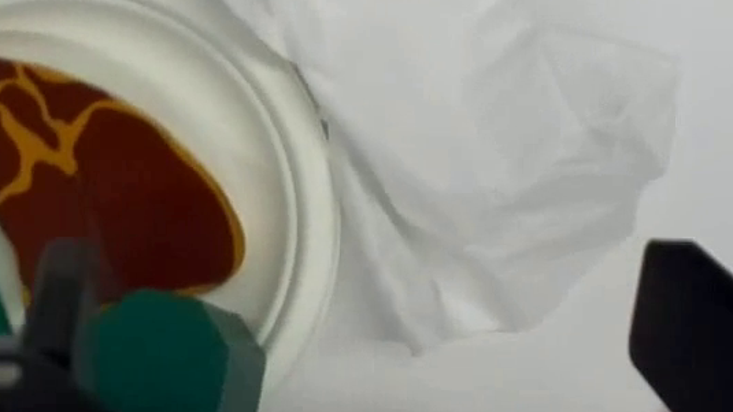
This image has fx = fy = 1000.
The z-distance from the camera to the spot at <226, 307> is 0.285 m.
The z-distance from the camera to the spot at <721, 256> is 0.324 m.
The z-distance from the camera to the central dish at <167, 56> is 0.271 m.
The z-distance from the camera to the spot at <32, 36> is 0.261 m.
